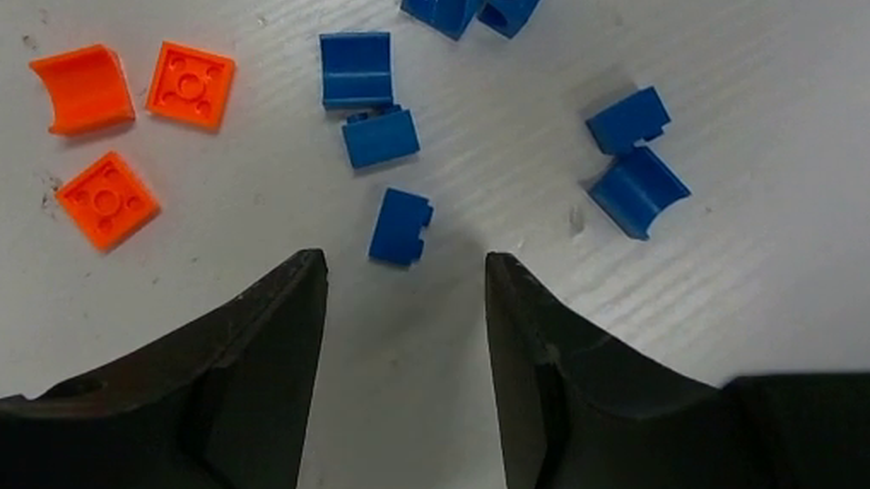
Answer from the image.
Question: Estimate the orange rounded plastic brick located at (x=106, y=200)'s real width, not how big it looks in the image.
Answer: 0.7 inches

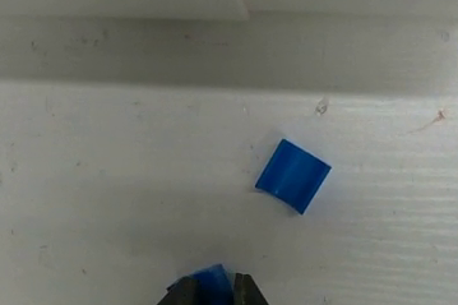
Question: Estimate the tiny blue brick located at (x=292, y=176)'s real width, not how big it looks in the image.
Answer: 0.6 inches

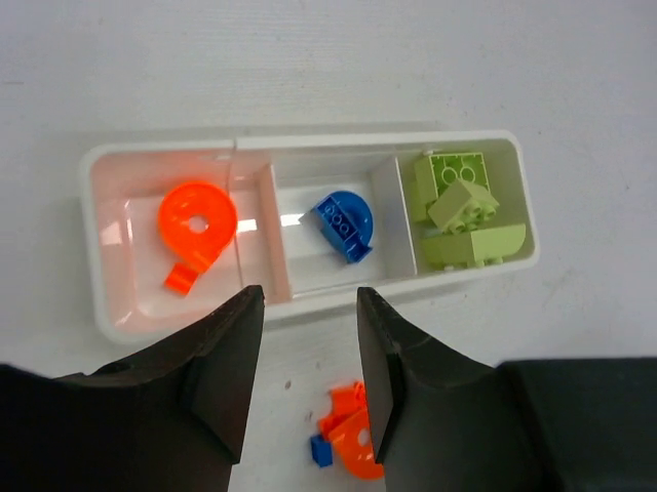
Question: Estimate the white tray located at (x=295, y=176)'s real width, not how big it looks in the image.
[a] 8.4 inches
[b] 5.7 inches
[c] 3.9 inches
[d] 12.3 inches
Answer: [c]

